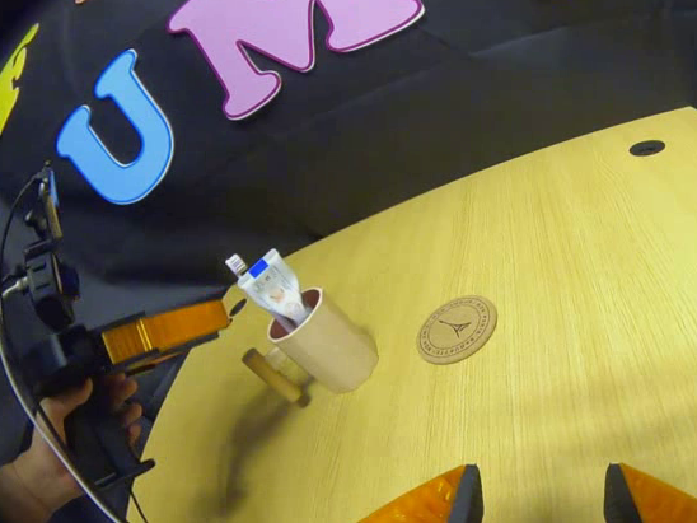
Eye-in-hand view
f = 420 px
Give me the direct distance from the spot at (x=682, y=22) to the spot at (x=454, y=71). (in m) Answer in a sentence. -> As the crow flies, the spot at (x=682, y=22) to the spot at (x=454, y=71) is 0.376 meters.
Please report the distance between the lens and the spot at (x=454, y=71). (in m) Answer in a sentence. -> The distance from the camera to the spot at (x=454, y=71) comes out to 0.565 meters.
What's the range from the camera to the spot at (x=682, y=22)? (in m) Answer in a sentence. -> The camera depth at the spot at (x=682, y=22) is 0.369 meters.
